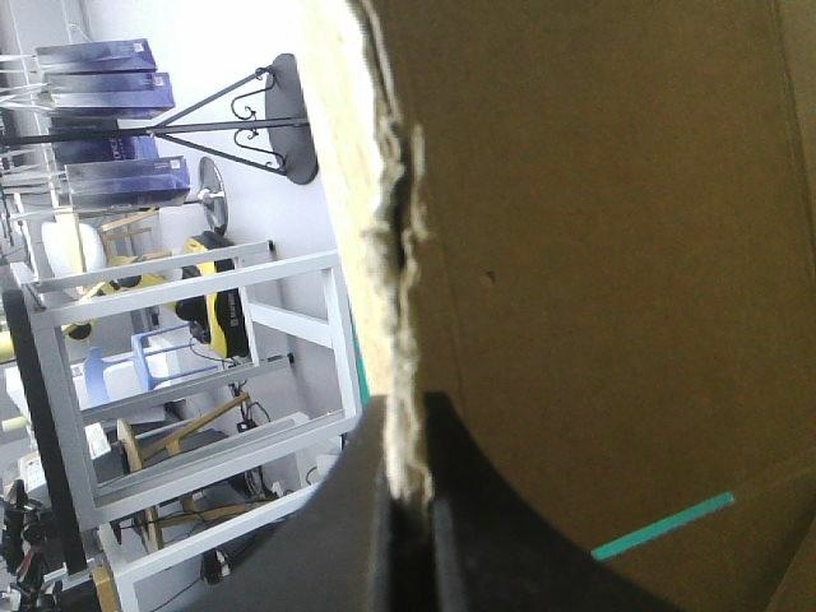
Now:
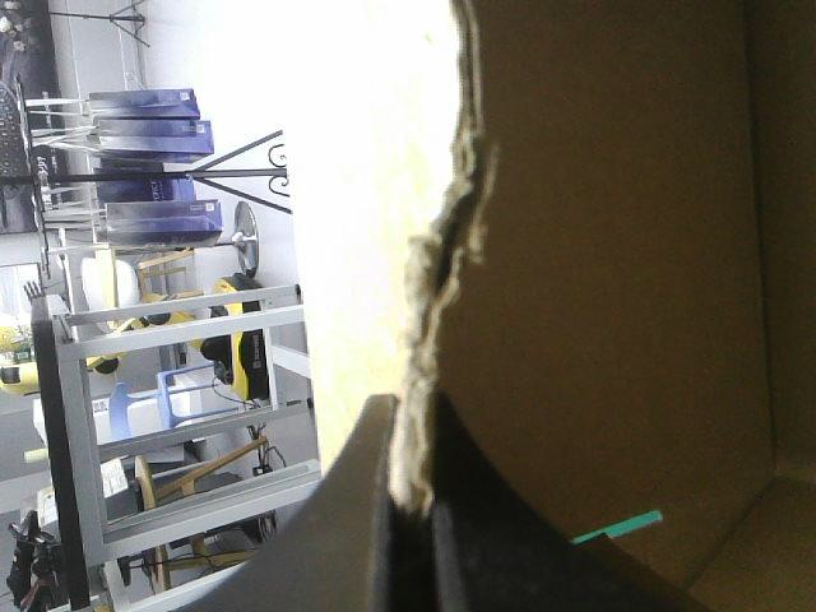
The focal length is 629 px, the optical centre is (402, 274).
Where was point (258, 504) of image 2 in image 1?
[245, 460]
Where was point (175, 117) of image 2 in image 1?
[130, 71]
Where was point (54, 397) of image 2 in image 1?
[32, 366]
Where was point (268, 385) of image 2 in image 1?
[247, 342]
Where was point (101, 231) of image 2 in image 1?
[62, 194]
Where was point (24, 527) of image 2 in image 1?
[11, 495]
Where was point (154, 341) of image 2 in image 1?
[128, 305]
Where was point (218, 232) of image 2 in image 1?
[186, 190]
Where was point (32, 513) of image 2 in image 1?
[18, 481]
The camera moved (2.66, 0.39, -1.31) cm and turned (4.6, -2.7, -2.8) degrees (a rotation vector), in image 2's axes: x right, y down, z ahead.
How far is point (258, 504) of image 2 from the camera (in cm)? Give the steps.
Same point in image 1: (245, 460)
Lens distortion: small
Without the rotation = (245, 460) rotated by (-4.6, 2.7, 2.8) degrees = (262, 507)
Disparity in x = 262 - 258 = 4 px, too small to triangulate
Depth by eye ≈ 221.3 cm
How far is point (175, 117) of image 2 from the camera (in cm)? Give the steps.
Same point in image 1: (130, 71)
Lens distortion: small
Without the rotation = (130, 71) rotated by (-4.6, 2.7, 2.8) degrees = (179, 117)
Disparity in x = 179 - 175 = 4 px, too small to triangulate
Depth by eye ≈ 258.2 cm
